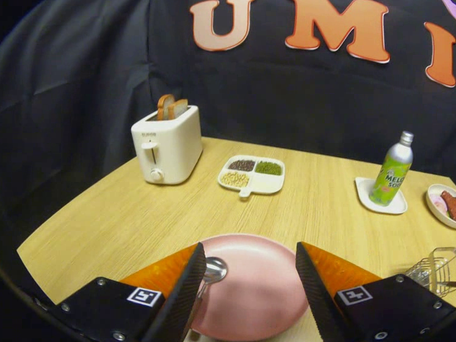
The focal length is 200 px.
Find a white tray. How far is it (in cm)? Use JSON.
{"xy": [252, 174], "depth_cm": 50.9}
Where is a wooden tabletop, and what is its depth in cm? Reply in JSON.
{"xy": [149, 219], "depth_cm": 36.0}
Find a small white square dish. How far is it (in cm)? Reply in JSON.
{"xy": [366, 193], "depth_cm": 45.0}
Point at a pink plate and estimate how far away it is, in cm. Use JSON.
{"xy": [259, 298], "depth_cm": 22.2}
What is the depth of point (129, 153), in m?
0.853
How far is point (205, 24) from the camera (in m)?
0.609
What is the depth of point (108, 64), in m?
0.588
